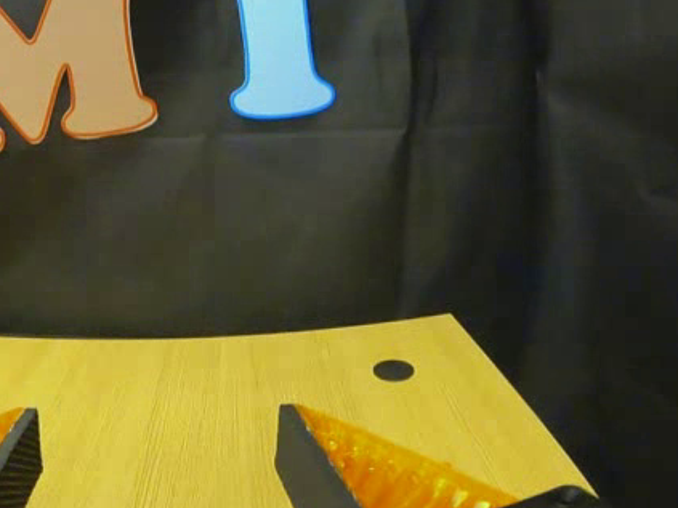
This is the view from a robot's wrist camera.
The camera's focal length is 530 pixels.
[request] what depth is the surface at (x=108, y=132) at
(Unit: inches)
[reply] 28.0
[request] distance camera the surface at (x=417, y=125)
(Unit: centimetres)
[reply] 85.2
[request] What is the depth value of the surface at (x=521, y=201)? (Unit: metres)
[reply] 0.961
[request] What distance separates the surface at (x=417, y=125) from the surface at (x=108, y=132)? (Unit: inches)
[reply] 19.5
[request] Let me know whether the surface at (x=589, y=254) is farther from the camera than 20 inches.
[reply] Yes
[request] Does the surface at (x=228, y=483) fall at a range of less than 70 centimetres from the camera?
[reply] Yes
